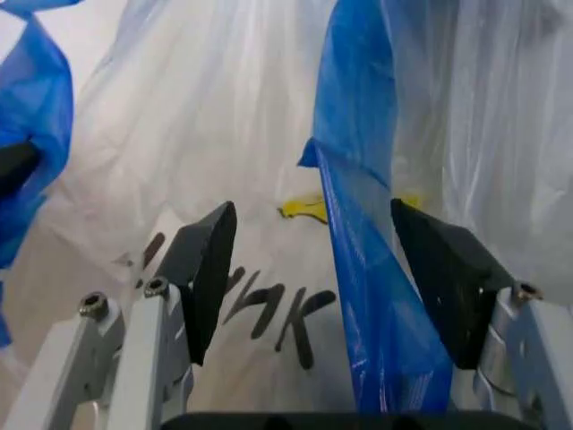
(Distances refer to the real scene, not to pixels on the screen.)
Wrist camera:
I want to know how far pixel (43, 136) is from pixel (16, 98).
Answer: 2.4 cm
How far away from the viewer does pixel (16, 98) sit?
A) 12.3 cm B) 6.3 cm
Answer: A) 12.3 cm
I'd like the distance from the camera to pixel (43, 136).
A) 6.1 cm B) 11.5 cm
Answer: B) 11.5 cm
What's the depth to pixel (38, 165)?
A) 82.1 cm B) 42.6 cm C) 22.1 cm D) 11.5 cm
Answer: D) 11.5 cm
